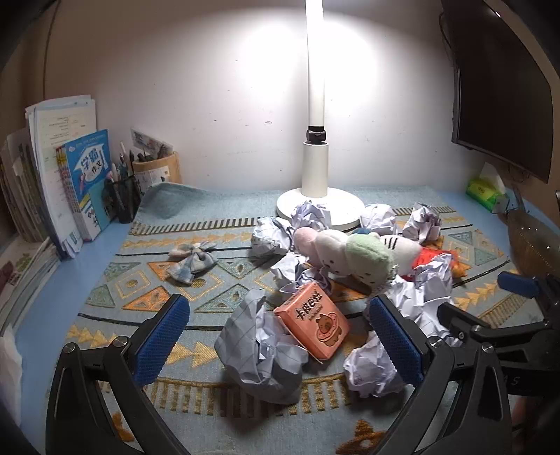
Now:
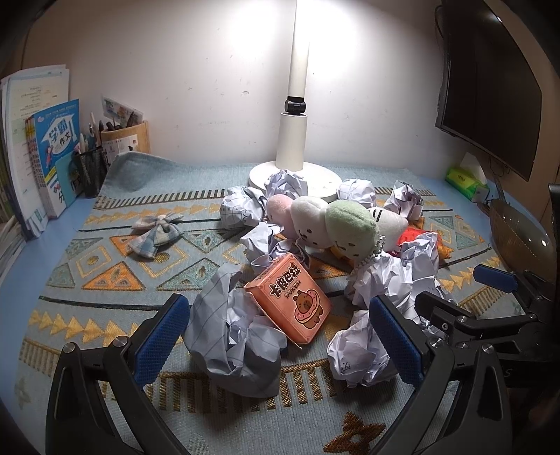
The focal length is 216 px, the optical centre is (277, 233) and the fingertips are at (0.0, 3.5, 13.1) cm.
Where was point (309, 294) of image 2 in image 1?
[330, 316]
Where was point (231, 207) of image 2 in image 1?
[261, 237]
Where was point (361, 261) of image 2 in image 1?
[377, 287]
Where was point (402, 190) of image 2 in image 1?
[420, 213]
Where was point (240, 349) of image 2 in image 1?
[269, 363]
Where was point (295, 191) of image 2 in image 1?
[319, 220]
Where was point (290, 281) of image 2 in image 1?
[313, 306]
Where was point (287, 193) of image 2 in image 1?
[311, 223]
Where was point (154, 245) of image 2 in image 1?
[191, 272]
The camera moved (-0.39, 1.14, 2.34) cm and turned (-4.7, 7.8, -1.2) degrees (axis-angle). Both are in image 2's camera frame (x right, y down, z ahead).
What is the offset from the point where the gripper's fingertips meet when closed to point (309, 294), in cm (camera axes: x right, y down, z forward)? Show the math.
Match in image 1: (330, 316)
Lens distortion: too large to triangulate
Depth by eye ≈ 14.8 cm
Right of the camera ≈ 2.3 cm
Down from the camera ≈ 4.3 cm
Offset = (right, down, depth) − fingertips = (2.3, 4.3, 14.8) − (0.0, 3.5, 13.1) = (2.3, 0.8, 1.7) cm
Would closing now pinch that exact spot? maybe
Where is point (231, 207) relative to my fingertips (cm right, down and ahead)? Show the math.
Match in image 1: (261, 237)
Lens distortion: too large to triangulate
Depth by eye ≈ 22.4 cm
Right of the camera ≈ -4.9 cm
Down from the camera ≈ -2.8 cm
Offset = (right, down, depth) − fingertips = (-4.9, -2.8, 22.4) − (0.0, 3.5, 13.1) = (-4.9, -6.3, 9.3) cm
Would closing now pinch that exact spot? no
